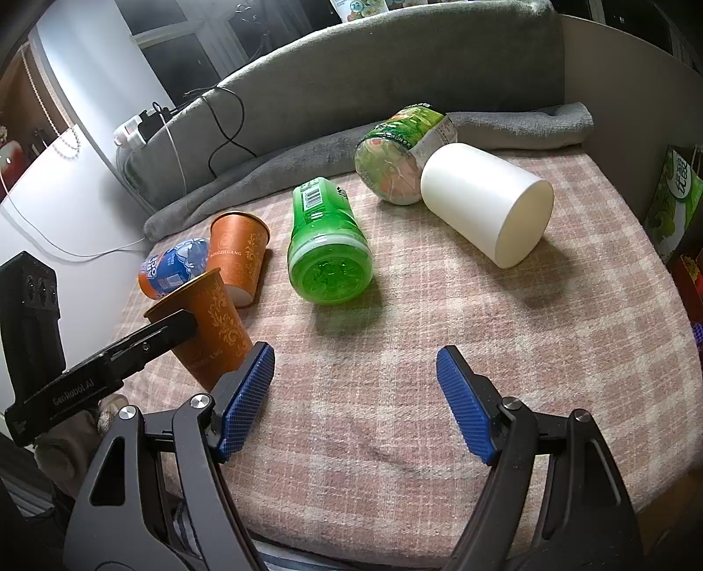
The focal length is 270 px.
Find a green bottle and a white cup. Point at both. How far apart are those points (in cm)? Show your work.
Green bottle: at (330, 268), depth ≈ 19.5 cm
White cup: at (491, 201), depth ≈ 15.3 cm
Difference across the image ≈ 11.3 cm
Depth difference = 19.5 - 15.3 = 4.2 cm
Straight-line distance = √(difference across the image² + depth difference²) = √(11.3² + 4.2²) = 12.1 cm
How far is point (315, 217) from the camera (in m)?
0.210
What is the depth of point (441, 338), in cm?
17.6
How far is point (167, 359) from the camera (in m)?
0.264
